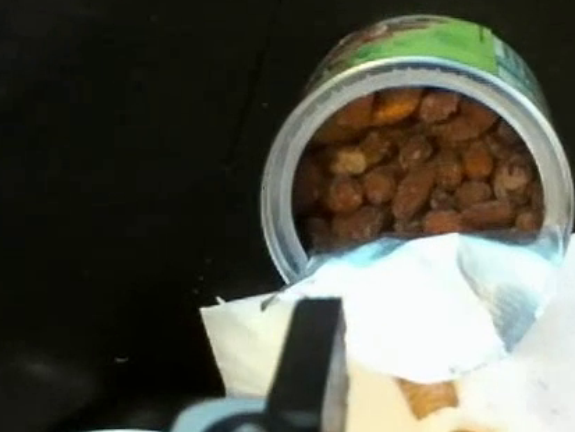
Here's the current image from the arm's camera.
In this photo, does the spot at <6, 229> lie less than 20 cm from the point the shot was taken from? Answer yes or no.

No

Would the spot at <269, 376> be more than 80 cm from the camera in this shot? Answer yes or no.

No

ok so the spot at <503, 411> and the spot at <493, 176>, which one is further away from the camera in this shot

The spot at <503, 411>

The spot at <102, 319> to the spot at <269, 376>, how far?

Around 6.3 cm

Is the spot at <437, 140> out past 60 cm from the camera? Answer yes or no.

No

